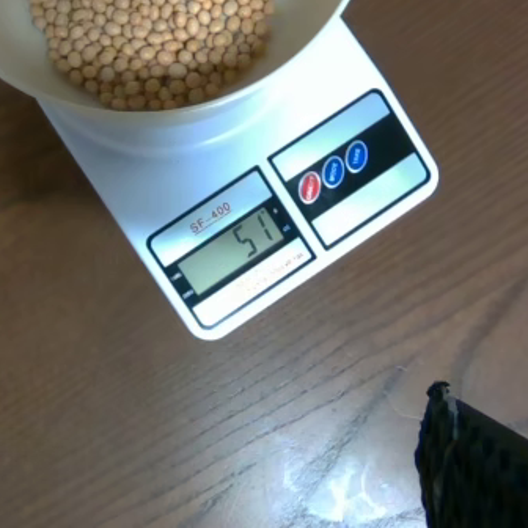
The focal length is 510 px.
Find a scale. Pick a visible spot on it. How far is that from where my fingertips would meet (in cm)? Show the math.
Where the fingertips would meet: at (191, 426), depth ≈ 9.5 cm
Scale: at (244, 208), depth ≈ 25.3 cm
Ahead = object depth − fingertip depth = 25.3 − 9.5 = 15.8 cm
Right of the fingertips ≈ 2.4 cm
Down from the fingertips ≈ -5.2 cm
Straight-line distance = √(ahead² + right² + down²) = √(15.8² + 2.4² + (-5.2)²) = 16.8 cm
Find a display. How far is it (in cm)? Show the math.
Location: (247, 239)
Edge pixels: (187, 280), (273, 223)
Size in the image = √((273 − 187)² + (280 − 223)²) = 103 px
Physical size ≈ 5.1 cm
Distance from the camera = focal length × physical size / size in the image = 510 × 5.1 / 103 = 25.3 cm
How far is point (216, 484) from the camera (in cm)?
26.3
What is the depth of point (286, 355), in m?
0.267
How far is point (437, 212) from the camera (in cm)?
27.3
